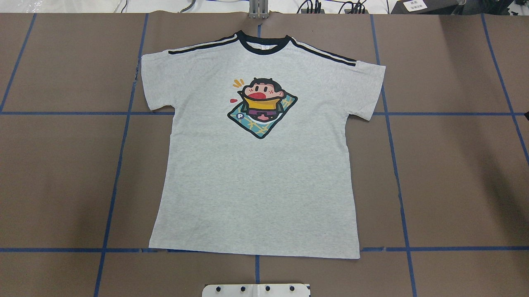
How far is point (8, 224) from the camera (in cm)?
76.5
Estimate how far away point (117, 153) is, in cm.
85.1
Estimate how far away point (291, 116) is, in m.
0.895
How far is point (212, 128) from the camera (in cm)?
87.4
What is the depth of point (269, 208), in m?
0.793
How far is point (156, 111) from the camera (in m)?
0.897
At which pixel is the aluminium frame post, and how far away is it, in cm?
(258, 9), 99.2 cm
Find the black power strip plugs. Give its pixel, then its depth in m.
(358, 8), 1.131 m
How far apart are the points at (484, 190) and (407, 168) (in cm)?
22.2
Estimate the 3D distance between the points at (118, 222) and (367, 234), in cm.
67.1
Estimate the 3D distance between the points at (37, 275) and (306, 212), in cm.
70.4
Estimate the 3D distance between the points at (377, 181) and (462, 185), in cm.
24.1
